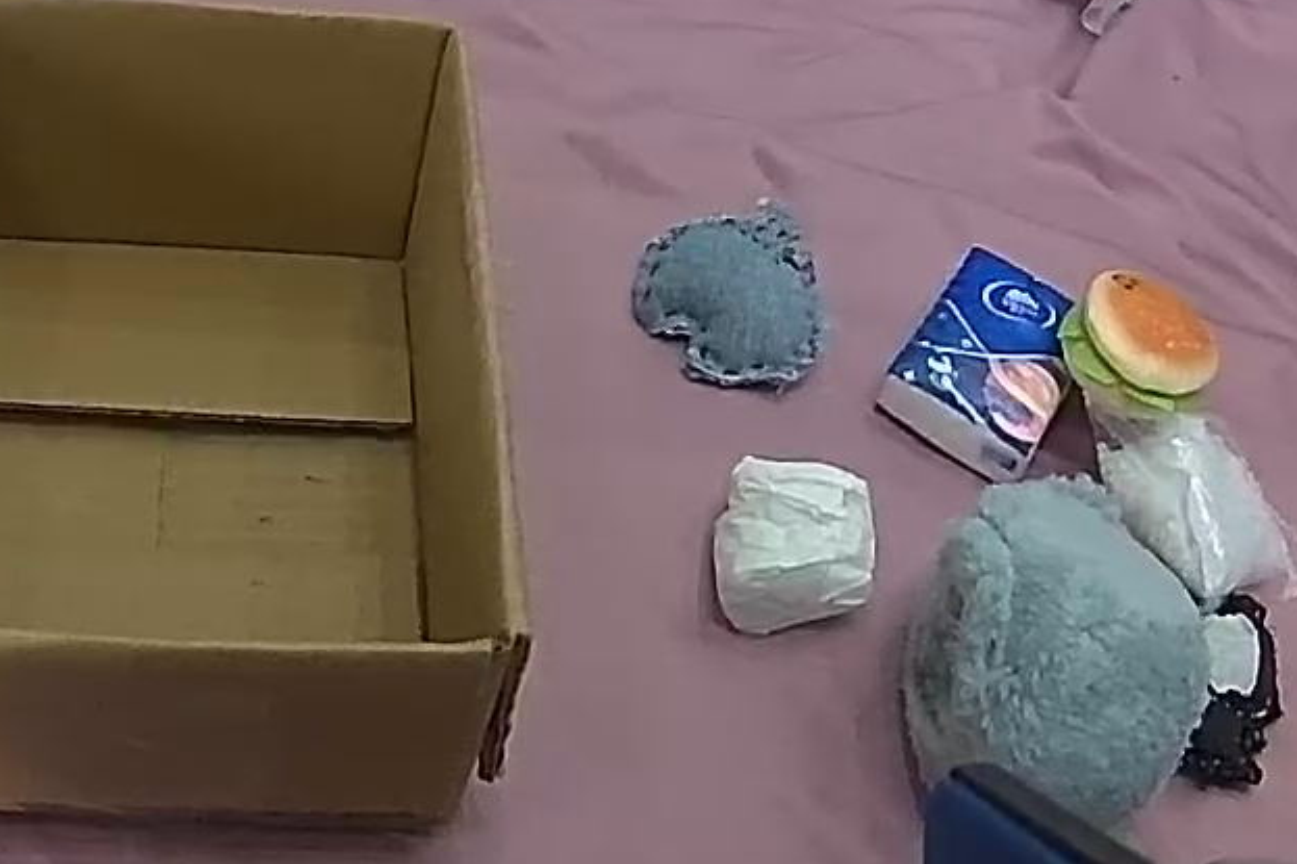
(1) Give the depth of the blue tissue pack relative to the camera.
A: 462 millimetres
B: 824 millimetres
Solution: A
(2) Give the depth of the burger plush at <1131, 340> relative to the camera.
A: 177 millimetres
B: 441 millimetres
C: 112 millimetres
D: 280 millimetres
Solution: B
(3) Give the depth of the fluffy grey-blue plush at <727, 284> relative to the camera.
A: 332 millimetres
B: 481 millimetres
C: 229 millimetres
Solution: B
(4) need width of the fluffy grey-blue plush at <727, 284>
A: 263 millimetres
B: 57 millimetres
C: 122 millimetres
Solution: B
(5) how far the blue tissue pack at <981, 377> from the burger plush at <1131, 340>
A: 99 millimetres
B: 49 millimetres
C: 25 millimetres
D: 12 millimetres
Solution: B
